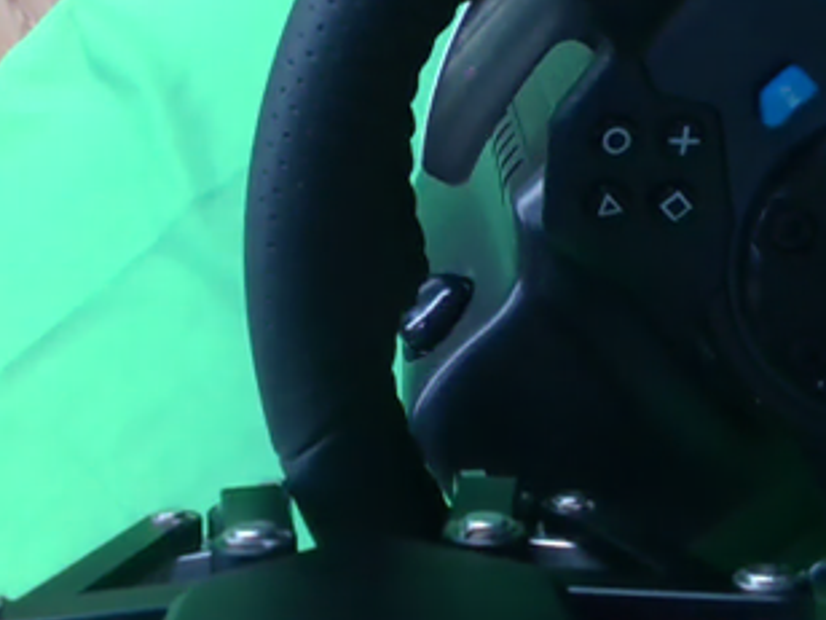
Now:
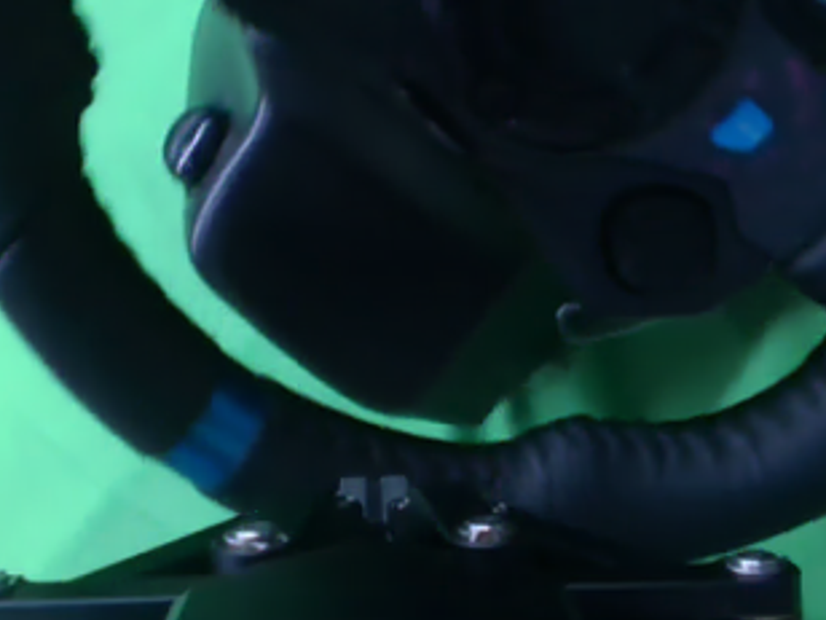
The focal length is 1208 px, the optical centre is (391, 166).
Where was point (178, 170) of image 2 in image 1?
[407, 330]
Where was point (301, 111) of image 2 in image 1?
[556, 303]
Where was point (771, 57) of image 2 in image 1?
out of view
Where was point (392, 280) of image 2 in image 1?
[610, 485]
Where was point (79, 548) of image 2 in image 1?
out of view
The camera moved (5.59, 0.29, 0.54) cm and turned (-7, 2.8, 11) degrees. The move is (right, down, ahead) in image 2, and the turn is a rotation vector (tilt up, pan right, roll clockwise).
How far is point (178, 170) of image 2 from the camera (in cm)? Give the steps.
Same point in image 1: (407, 330)
Lens distortion: small
Without the rotation = (407, 330) rotated by (7, -2.8, -11) degrees = (365, 182)
Shift in x = 365 - 178 = 187 px
Pixels from centre = 365 - 391 = -26 px
Depth = (focal length * move right - pixels from centre * move ahead) / shift = (1208 * 5.59 - (-26) * 0.54) / 187 = (6752.72 - (-14.04)) / 187 = 6766.76 / 187 = 36.2 cm
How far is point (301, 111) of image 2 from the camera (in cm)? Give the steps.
Same point in image 1: (556, 303)
Lens distortion: small
Without the rotation = (556, 303) rotated by (7, -2.8, -11) degrees = (505, 127)
Shift in x = 505 - 301 = 204 px
Pixels from centre = 505 - 391 = 114 px
Depth = (focal length * move right - pixels from centre * move ahead) / shift = (1208 * 5.59 - 114 * 0.54) / 204 = (6752.72 - 61.56) / 204 = 6691.16 / 204 = 32.8 cm
